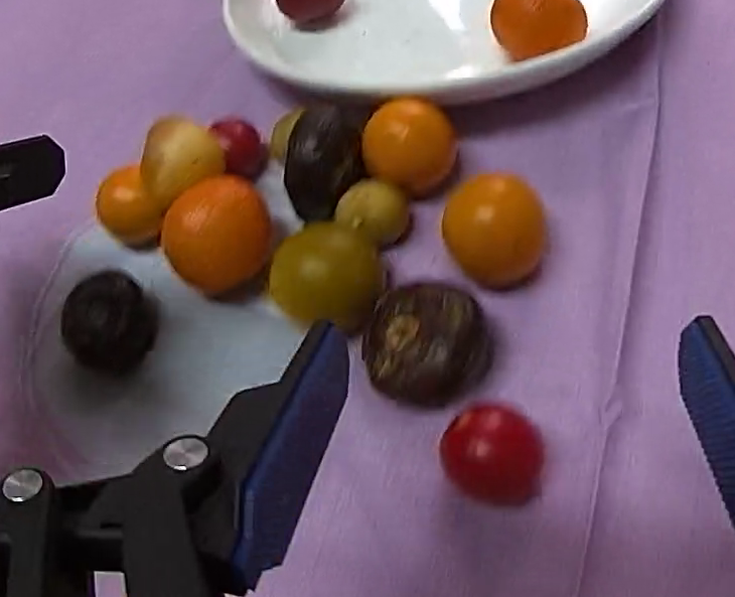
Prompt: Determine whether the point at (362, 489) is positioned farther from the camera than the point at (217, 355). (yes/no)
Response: No

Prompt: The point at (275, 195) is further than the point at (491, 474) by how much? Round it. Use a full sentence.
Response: With the point at (491, 474) set to zero depth, the point at (275, 195) sits at 4 inches.

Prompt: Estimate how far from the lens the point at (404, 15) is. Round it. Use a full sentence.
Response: The depth of the point at (404, 15) is 12 inches.

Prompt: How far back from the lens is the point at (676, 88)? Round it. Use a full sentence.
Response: The point at (676, 88) lies at roughly 9 inches from the camera.

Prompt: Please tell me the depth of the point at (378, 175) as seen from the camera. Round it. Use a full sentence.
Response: Seen from the camera, the point at (378, 175) lies at a depth of 9 inches.

